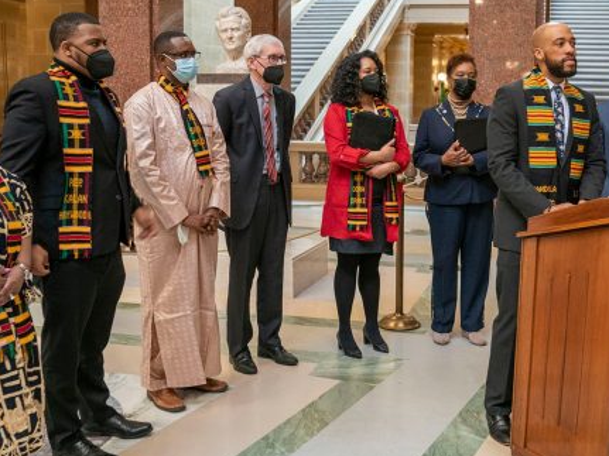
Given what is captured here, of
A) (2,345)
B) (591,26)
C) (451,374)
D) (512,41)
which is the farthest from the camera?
(591,26)

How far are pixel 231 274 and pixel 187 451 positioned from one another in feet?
4.08

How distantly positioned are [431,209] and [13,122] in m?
2.69

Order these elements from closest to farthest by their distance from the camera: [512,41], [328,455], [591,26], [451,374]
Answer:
[328,455] < [451,374] < [512,41] < [591,26]

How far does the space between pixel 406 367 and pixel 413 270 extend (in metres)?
2.68

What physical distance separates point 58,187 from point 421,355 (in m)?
2.46

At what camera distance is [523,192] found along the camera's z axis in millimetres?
3308

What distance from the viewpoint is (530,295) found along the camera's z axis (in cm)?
312

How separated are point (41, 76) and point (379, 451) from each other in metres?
2.03

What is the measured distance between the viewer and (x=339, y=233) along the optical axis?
4.57 m

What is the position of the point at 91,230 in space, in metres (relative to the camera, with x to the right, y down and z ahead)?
(-0.83, 0.01, 3.30)

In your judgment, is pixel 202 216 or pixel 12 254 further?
pixel 202 216

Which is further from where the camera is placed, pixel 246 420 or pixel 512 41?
pixel 512 41

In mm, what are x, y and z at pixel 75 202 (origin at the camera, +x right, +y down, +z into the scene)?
(-874, -99, 3232)

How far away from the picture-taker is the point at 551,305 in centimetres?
299

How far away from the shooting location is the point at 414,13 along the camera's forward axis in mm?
20041

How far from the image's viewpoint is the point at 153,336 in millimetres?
4025

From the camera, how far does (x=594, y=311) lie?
9.09 feet

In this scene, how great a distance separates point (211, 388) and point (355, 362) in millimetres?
891

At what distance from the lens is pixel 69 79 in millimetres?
3235

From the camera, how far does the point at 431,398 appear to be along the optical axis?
4058 mm

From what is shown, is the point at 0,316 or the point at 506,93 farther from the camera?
the point at 506,93

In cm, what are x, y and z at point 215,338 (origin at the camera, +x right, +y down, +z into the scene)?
(-44, 56, 417)
